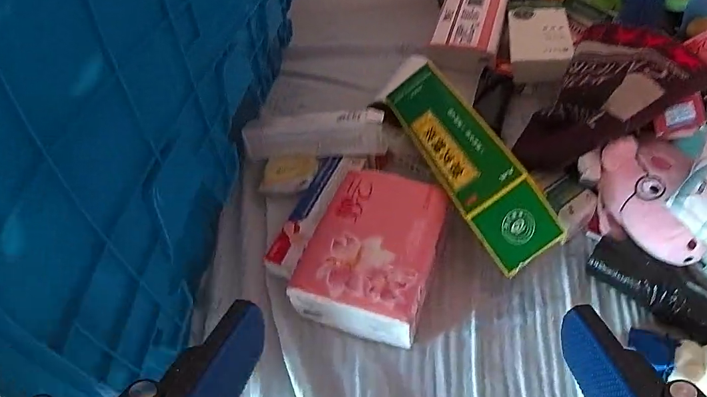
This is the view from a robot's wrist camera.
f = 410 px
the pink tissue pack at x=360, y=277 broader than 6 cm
Yes
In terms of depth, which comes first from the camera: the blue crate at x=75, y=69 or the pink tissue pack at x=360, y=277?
The blue crate
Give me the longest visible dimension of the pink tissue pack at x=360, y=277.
12.3 cm
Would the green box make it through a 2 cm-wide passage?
No
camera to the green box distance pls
28.3 cm
